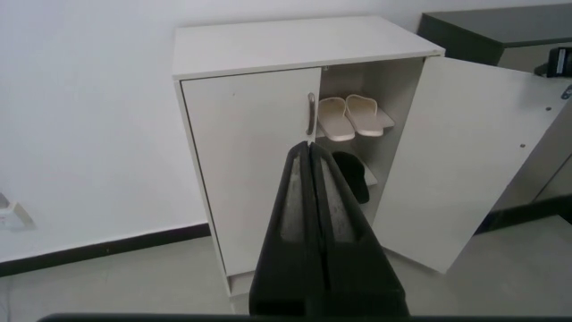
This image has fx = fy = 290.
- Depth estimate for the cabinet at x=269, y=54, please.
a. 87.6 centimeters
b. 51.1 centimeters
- b.
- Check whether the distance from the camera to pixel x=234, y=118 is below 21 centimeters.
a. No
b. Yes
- a.
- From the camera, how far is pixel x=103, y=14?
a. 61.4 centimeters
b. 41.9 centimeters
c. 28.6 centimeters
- a.
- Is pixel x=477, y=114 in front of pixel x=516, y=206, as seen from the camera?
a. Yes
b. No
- a.
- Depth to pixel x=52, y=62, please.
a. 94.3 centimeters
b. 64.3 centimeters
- b.
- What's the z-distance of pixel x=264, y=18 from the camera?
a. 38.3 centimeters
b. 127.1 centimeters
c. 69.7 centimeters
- c.
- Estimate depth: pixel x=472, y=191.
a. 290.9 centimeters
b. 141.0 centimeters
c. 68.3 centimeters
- c.
